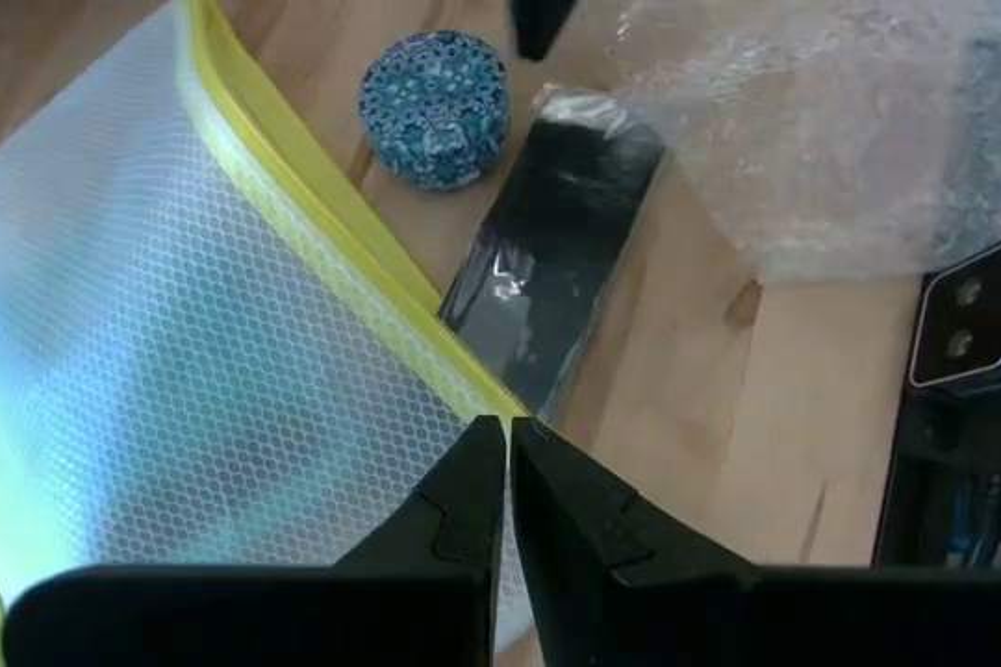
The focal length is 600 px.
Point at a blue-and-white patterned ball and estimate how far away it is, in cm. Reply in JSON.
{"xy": [432, 108], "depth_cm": 24.9}
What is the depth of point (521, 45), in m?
0.250
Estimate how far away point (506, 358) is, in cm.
24.9
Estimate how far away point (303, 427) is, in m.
0.218
